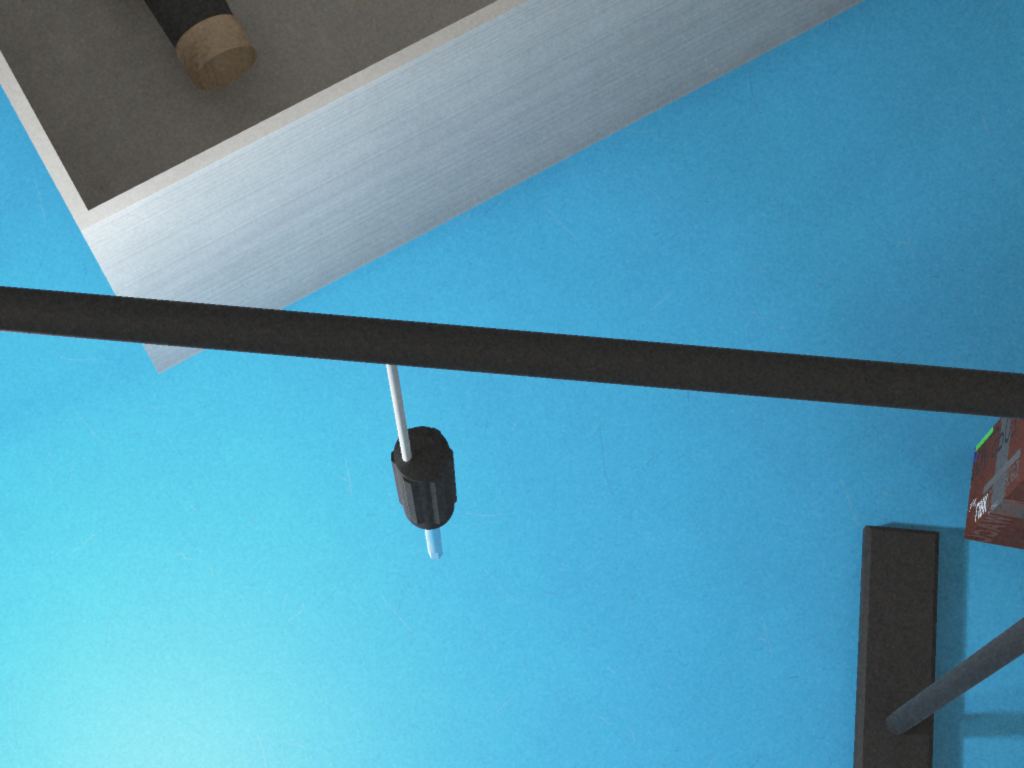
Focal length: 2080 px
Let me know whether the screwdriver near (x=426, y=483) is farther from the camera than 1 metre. no
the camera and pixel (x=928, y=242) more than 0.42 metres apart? yes
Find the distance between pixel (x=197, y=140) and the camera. about 0.903 metres
